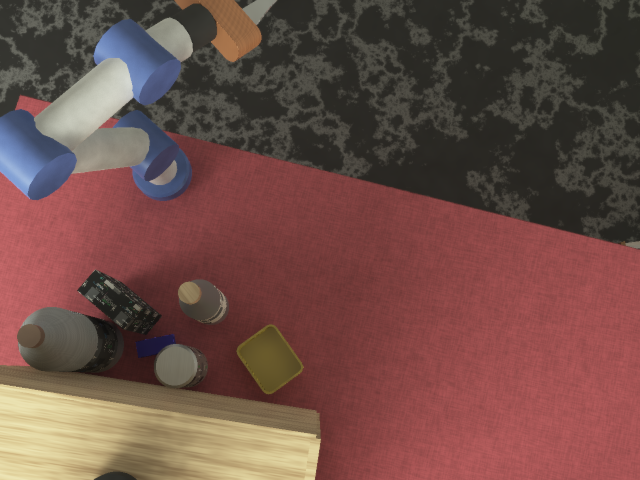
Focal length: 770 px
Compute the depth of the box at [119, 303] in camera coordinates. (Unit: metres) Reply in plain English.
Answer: From the lens, the box at [119, 303] is about 1.14 meters away.
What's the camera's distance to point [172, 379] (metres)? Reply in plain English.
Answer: The distance between the lens and point [172, 379] is 1.16 meters.
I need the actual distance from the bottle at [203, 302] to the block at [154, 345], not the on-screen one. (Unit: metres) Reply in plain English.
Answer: Measured in 3D, the distance from the bottle at [203, 302] to the block at [154, 345] is 0.20 meters.
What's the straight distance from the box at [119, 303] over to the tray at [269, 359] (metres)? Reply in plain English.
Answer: From the box at [119, 303] to the tray at [269, 359] it is 0.27 meters.
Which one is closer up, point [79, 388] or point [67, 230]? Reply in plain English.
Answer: Comparing point [79, 388] and point [67, 230], the smaller distance from the camera belongs to point [79, 388].
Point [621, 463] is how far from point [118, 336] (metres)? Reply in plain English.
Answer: Straight-line distance, point [118, 336] to point [621, 463]: 0.84 meters.
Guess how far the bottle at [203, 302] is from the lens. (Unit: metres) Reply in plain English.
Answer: The bottle at [203, 302] is at a depth of 1.12 meters.
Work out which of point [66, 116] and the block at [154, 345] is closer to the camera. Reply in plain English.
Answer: Between point [66, 116] and the block at [154, 345], the one closer to the camera is point [66, 116].
